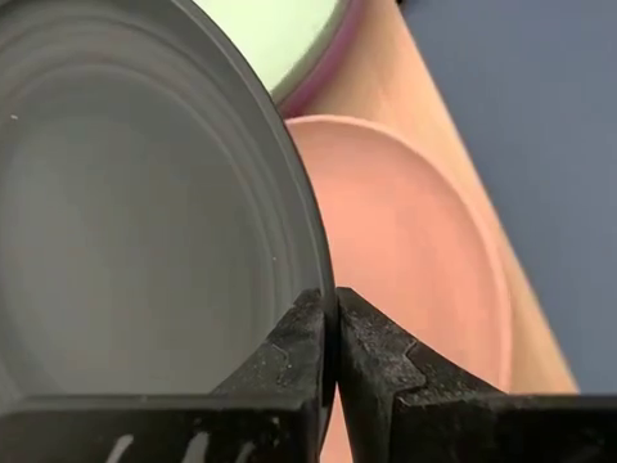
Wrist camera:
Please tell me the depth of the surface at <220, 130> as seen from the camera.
11.7 cm

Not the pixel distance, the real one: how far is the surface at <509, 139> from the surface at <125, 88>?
27.4 cm

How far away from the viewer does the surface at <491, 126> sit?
31.8 cm

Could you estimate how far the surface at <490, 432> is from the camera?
3.7 cm

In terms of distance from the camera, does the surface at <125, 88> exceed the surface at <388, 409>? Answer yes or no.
yes

